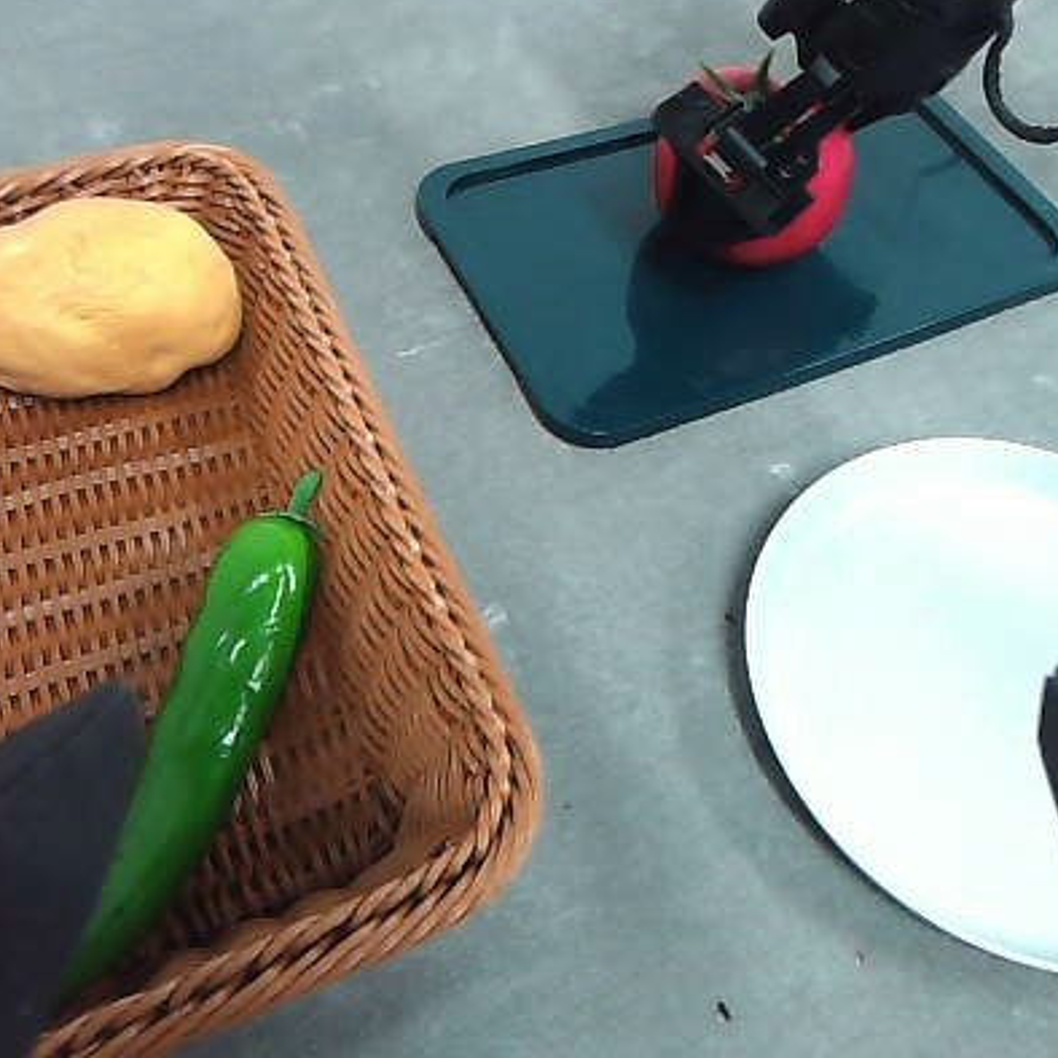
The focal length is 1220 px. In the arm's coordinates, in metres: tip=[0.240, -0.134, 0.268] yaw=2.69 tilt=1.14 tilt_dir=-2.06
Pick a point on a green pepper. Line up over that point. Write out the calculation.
Green pepper: at (243, 640)
Spot straight below the gripper: below the image
Error right in the image ≈ -0.089 m
Error up in the image ≈ 0.133 m
Image right, in the arm's axes = (cos(yaw), sin(yaw)) = (cos(2.69), sin(2.69)) = (-0.900, 0.436)
Image up, in the arm's axes = (-sin(yaw), cos(yaw)) = (-0.436, -0.900)
Move = error right × image right + error up × image up = -0.089 × (-0.900, 0.436) + 0.133 × (-0.436, -0.900) = (0.022, -0.159) m
New position = tip + move = (0.240, -0.134) + (0.022, -0.159) = (0.262, -0.293) m
Distance to move = √(0.022² + (-0.159)²) = 0.161 m
Lined up before the move (within 0.02 m)? 0.161 ≥ 0.02, so no
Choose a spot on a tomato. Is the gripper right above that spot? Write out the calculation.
Tomato: at (828, 186)
Spot straight below the gripper: below the image
Error right in the image ≈ 0.106 m
Error up in the image ≈ 0.344 m
Image right, in the arm's axes = (cos(yaw), sin(yaw)) = (cos(2.69), sin(2.69)) = (-0.900, 0.436)
Image up, in the arm's axes = (-sin(yaw), cos(yaw)) = (-0.436, -0.900)
Move = error right × image right + error up × image up = 0.106 × (-0.900, 0.436) + 0.344 × (-0.436, -0.900) = (-0.245, -0.263) m
New position = tip + move = (0.240, -0.134) + (-0.245, -0.263) = (-0.005, -0.397) m
Distance to move = √((-0.245)² + (-0.263)²) = 0.359 m
Lined up (within 0.02 m)? 0.359 ≥ 0.02, so no
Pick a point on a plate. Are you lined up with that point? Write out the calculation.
Plate: at (935, 573)
Spot straight below the gripper: below the image
Error right in the image ≈ 0.135 m
Error up in the image ≈ 0.196 m
Image right, in the arm's axes = (cos(yaw), sin(yaw)) = (cos(2.69), sin(2.69)) = (-0.900, 0.436)
Image up, in the arm's axes = (-sin(yaw), cos(yaw)) = (-0.436, -0.900)
Move = error right × image right + error up × image up = 0.135 × (-0.900, 0.436) + 0.196 × (-0.436, -0.900) = (-0.207, -0.118) m
New position = tip + move = (0.240, -0.134) + (-0.207, -0.118) = (0.033, -0.252) m
Distance to move = √((-0.207)² + (-0.118)²) = 0.238 m
Lined up (within 0.02 m)? 0.238 ≥ 0.02, so no
